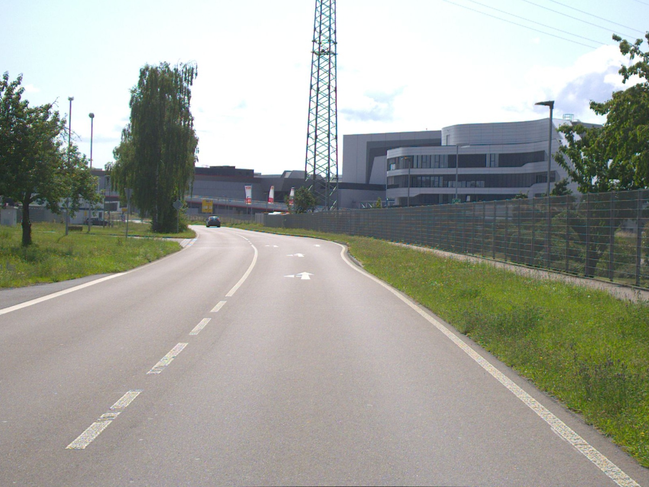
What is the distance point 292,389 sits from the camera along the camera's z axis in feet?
40.7

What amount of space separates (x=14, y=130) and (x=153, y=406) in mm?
35231

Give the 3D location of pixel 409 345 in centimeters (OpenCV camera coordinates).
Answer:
(103, 122, 1672)

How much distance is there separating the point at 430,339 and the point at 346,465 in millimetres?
8955

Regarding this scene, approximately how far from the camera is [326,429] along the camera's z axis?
32.9 feet

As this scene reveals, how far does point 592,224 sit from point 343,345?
20.2 metres

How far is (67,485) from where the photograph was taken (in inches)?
313

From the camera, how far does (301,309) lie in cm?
2308

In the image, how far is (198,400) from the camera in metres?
11.6

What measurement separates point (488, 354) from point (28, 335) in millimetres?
6194

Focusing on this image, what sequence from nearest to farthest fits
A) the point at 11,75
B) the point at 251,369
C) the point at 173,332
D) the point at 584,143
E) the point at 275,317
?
the point at 251,369, the point at 173,332, the point at 275,317, the point at 584,143, the point at 11,75

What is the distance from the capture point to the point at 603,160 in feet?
121

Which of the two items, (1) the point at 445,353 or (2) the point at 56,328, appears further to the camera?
(2) the point at 56,328

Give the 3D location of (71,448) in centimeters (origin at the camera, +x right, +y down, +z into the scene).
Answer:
(-166, 134, 918)

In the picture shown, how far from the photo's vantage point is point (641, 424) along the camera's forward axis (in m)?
9.88

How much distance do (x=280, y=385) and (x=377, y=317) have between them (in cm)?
858

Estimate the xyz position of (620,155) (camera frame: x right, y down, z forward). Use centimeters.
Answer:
(696, -206, 3257)

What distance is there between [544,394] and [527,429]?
6.89ft

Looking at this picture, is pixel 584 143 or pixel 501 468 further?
pixel 584 143

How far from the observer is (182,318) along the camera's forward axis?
2087cm

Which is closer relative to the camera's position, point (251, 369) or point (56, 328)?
point (251, 369)

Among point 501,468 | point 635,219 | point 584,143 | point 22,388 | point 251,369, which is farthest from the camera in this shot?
point 584,143

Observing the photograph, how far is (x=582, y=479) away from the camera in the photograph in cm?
813
